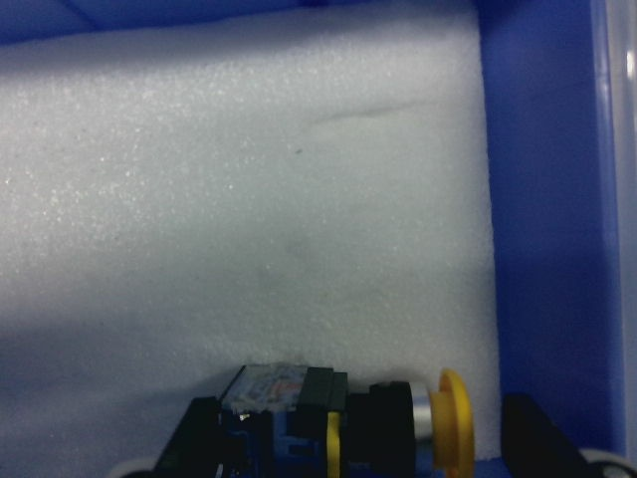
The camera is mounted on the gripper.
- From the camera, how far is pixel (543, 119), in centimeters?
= 14.6
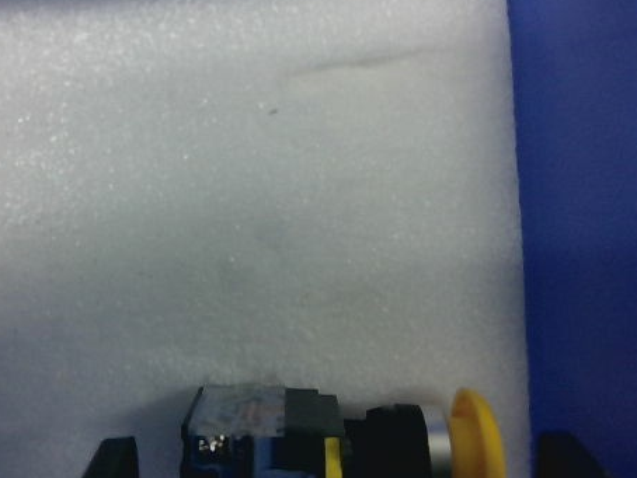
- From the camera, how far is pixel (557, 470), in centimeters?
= 13.7
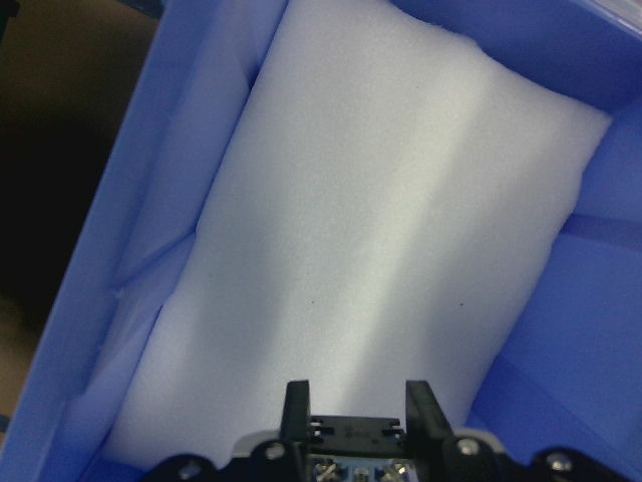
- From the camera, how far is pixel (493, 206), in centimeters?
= 23.9
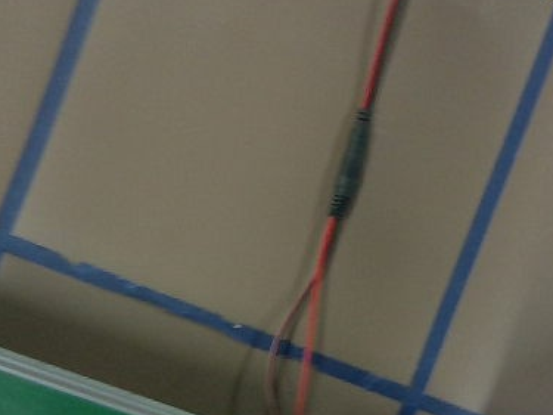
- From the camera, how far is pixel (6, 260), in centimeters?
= 36.1
